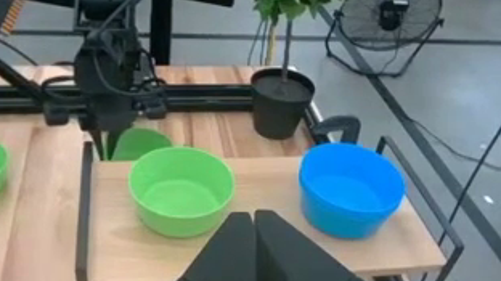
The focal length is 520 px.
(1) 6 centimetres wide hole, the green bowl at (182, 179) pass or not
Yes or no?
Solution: No.
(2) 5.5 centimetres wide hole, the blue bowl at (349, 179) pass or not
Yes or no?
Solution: No.
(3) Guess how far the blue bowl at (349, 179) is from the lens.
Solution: It's roughly 63.1 centimetres from the lens.
